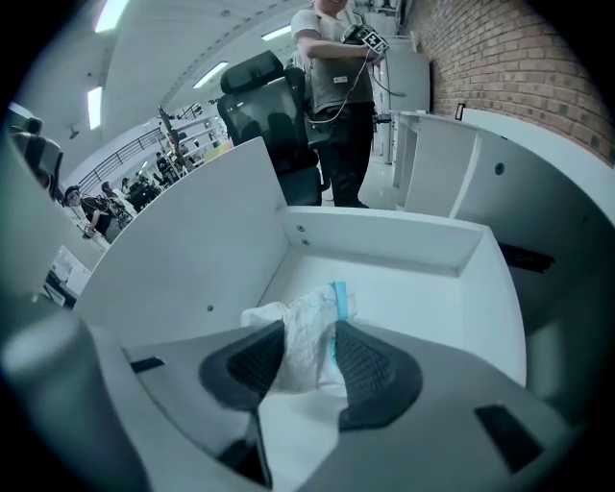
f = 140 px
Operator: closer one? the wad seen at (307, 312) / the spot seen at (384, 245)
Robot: the wad
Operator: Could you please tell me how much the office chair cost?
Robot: Can't tell from the photo.
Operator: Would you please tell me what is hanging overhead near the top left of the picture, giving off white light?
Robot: Ceiling lights.
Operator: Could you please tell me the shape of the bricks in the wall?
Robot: The bricks are rectangular.
